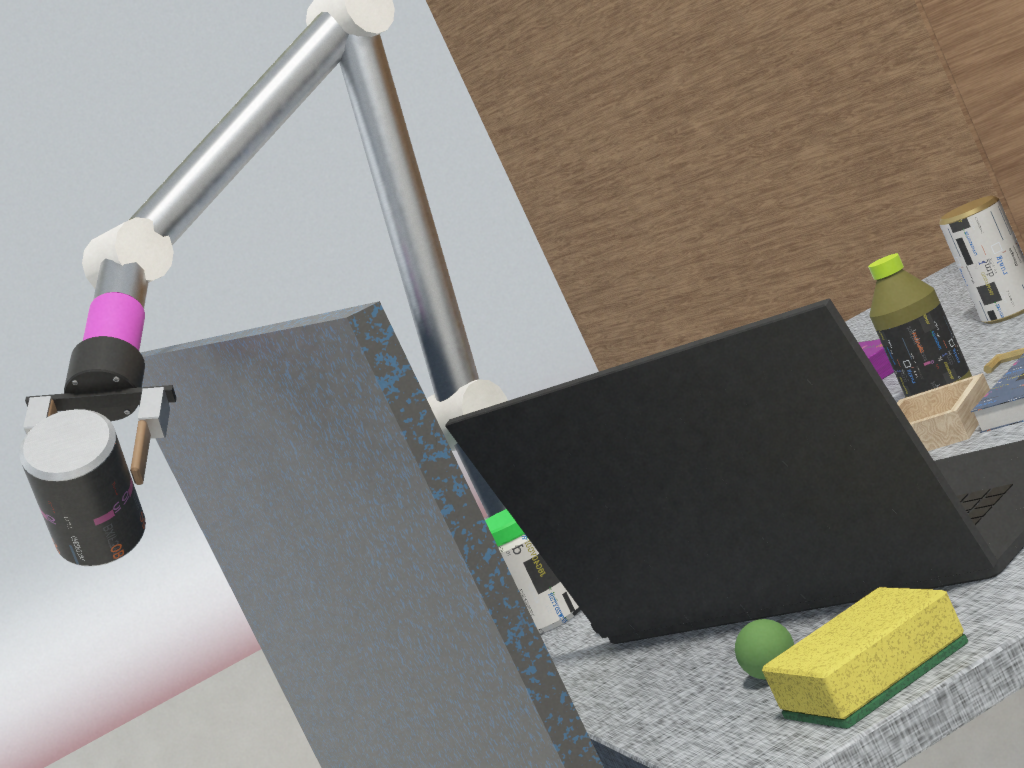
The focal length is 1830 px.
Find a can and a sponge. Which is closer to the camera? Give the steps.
Can: at (83, 487), depth ≈ 138.3 cm
Sponge: at (865, 656), depth ≈ 109.3 cm
Compare the depths: 109.3 < 138.3
Answer: sponge
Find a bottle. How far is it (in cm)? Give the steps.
Location: (914, 329)
Edge pixels: (882, 258), (938, 386)
Apparent size = √((938 − 882)² + (386 − 258)²) = 140 px
True size ≈ 13.0 cm
Depth = focal length × true size ÷ apparent size = 1830 × 13.0 ÷ 140 = 169.9 cm
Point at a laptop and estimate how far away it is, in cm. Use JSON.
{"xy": [741, 482], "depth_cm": 127.3}
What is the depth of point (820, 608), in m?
1.313
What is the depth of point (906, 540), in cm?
123.1
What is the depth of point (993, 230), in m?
1.893
